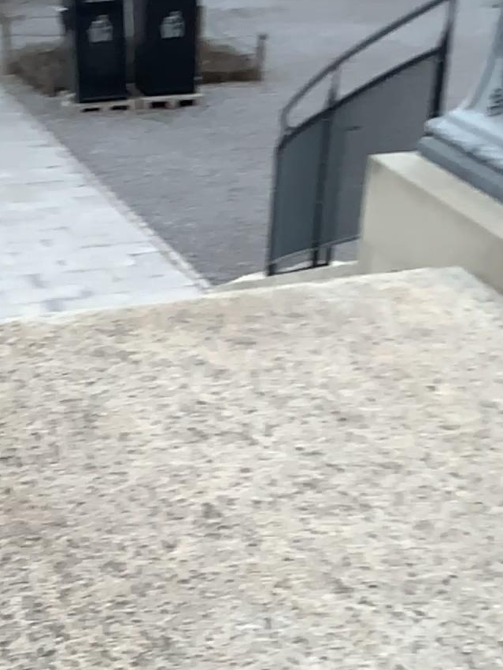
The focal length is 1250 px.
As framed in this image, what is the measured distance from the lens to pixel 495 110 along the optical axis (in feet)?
13.8

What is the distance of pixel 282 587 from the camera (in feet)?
7.75

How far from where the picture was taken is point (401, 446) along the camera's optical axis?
2.92 meters

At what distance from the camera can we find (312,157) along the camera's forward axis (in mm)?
4546

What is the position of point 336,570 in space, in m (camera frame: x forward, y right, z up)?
(2.43, 0.17, -0.46)

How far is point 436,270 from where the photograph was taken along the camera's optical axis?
13.2ft

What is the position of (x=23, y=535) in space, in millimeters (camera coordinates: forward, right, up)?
(2492, -465, -406)

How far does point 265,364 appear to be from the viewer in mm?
3304

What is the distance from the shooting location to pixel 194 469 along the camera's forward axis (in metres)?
2.77

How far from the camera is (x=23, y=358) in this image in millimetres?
3277

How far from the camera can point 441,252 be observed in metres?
4.04

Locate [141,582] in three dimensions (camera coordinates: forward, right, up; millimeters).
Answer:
(2355, -211, -474)
